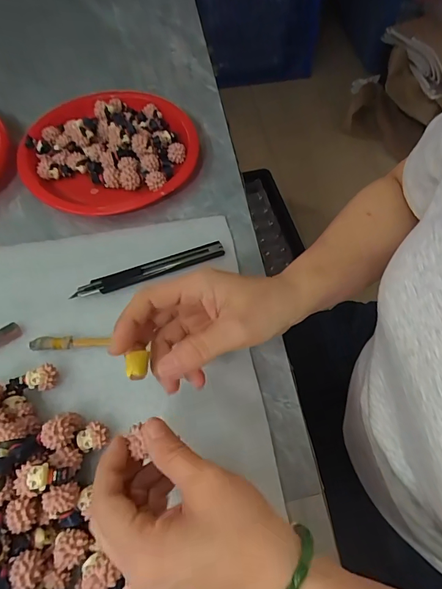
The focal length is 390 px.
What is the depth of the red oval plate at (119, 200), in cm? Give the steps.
Opposite edges: (16, 167), (200, 139)
Real size across the view ~ 19.9 cm
Size in the image = sqrt((200 - 16)**2 + (167 - 139)**2) = 186 px
Distance from the camera = focal length * real size / size in the image = 390 * 19.9 / 186 = 41.7 cm
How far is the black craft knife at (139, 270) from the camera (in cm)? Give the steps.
Opposite edges: (70, 296), (223, 247)
Real size across the view ~ 14.9 cm
Size in the image = sqrt((223 - 70)**2 + (296 - 247)**2) = 161 px
Distance from the camera = focal length * real size / size in the image = 390 * 14.9 / 161 = 36.1 cm
